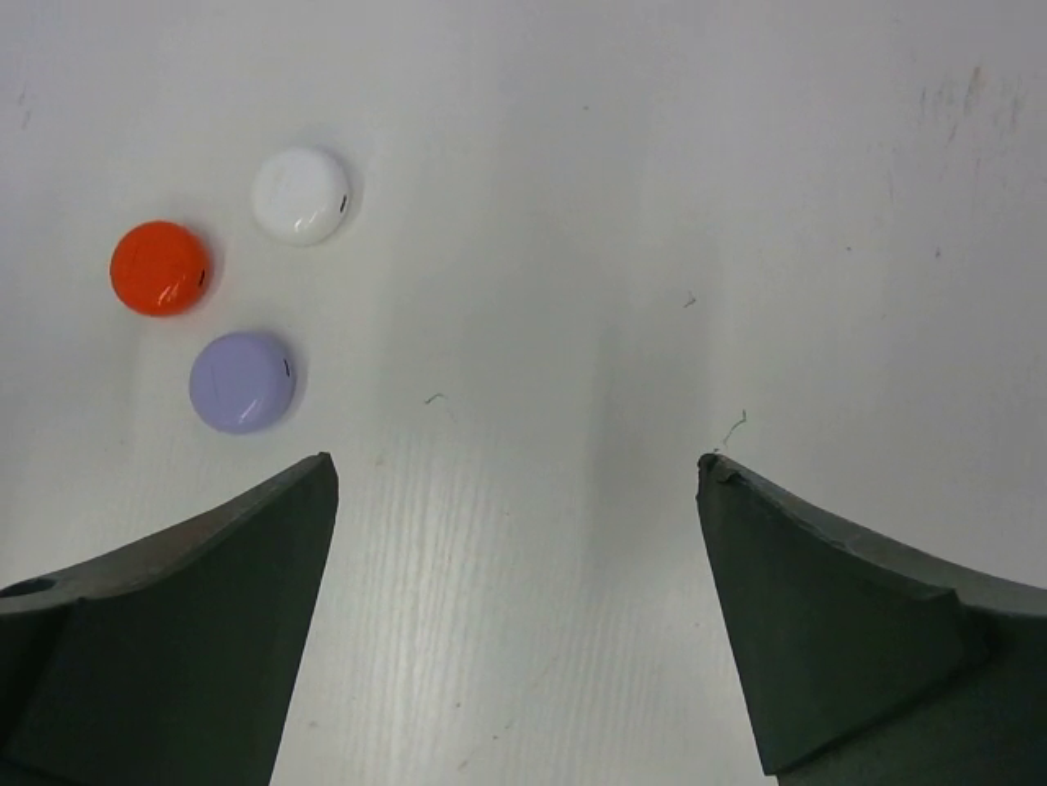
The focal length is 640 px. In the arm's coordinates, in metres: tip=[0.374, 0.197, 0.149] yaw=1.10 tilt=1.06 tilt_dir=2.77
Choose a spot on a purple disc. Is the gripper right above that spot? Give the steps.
Purple disc: at (241, 380)
Going straight down, the gripper lands at: (572, 483)
Error right in the picture ≈ -0.159 m
Error up in the picture ≈ 0.049 m
Picture right, in the arm's axes = (cos(yaw), sin(yaw)) = (cos(1.10), sin(1.10)) = (0.454, 0.891)
Picture up, in the arm's axes = (-sin(yaw), cos(yaw)) = (-0.891, 0.454)
Move = error right · picture right + error up · picture up = -0.159 · (0.454, 0.891) + 0.049 · (-0.891, 0.454) = (-0.116, -0.119) m
Target = tip + move = (0.374, 0.197) + (-0.116, -0.119) = (0.258, 0.078) m
Length of the move = √((-0.116)² + (-0.119)²) = 0.166 m
Lined up (within 0.02 m)? 0.166 ≥ 0.02, so no
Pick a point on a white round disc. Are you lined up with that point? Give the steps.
White round disc: at (300, 195)
Going straight down, the gripper lands at: (572, 483)
Error right in the picture ≈ -0.125 m
Error up in the picture ≈ 0.136 m
Picture right, in the arm's axes = (cos(yaw), sin(yaw)) = (cos(1.10), sin(1.10)) = (0.454, 0.891)
Picture up, in the arm's axes = (-sin(yaw), cos(yaw)) = (-0.891, 0.454)
Move = error right · picture right + error up · picture up = -0.125 · (0.454, 0.891) + 0.136 · (-0.891, 0.454) = (-0.178, -0.050) m
Target = tip + move = (0.374, 0.197) + (-0.178, -0.050) = (0.196, 0.147) m
Length of the move = √((-0.178)² + (-0.050)²) = 0.185 m
Lined up (within 0.02 m)? 0.185 ≥ 0.02, so no
